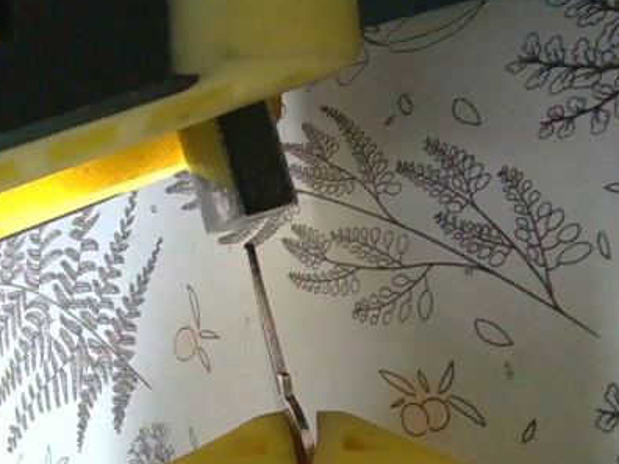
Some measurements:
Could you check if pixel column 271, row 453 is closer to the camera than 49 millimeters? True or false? false
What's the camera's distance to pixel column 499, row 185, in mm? 97
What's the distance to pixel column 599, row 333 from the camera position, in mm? 82
